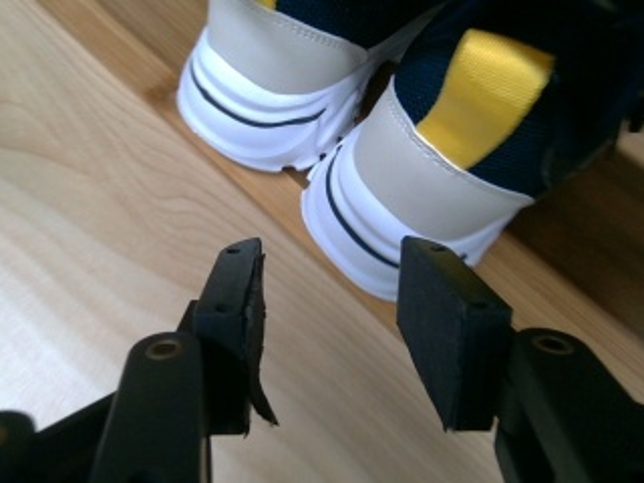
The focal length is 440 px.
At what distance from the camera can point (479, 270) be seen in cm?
21.7

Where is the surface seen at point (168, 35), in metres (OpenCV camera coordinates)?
(-0.086, -0.115, 0.238)

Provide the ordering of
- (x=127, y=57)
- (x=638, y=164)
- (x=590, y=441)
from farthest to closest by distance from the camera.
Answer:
(x=638, y=164), (x=127, y=57), (x=590, y=441)

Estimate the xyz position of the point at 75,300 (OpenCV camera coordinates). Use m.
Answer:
(-0.107, 0.026, 0.182)

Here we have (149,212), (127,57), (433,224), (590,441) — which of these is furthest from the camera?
(127,57)

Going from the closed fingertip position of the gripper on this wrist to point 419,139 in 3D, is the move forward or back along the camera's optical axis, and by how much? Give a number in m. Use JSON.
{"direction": "forward", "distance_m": 0.042}

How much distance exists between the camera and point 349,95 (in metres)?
0.20

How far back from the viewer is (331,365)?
190 millimetres

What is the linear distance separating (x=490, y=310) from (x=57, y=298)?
0.18m

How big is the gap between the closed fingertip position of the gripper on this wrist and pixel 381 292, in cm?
9.1

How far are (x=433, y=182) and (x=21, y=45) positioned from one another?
0.740 feet

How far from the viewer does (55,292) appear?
182 millimetres

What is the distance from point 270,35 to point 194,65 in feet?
0.15

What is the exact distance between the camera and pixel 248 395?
7.5 centimetres

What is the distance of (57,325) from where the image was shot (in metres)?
0.18

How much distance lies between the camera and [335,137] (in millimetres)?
210

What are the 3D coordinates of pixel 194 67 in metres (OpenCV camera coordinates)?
(-0.057, -0.077, 0.190)

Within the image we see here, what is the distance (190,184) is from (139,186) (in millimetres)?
24

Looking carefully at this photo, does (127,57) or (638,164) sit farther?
(638,164)

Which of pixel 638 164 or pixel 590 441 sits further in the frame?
pixel 638 164

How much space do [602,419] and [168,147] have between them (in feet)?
0.68

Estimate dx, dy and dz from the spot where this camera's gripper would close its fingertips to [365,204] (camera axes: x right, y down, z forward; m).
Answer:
(0.016, -0.022, 0.068)

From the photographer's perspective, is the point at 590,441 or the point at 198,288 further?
the point at 198,288

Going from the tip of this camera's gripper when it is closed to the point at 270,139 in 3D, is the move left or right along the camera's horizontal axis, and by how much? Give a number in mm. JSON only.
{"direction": "left", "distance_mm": 24}

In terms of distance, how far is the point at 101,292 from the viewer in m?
0.18

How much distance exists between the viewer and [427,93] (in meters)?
0.15

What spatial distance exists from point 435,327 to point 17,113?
0.23m
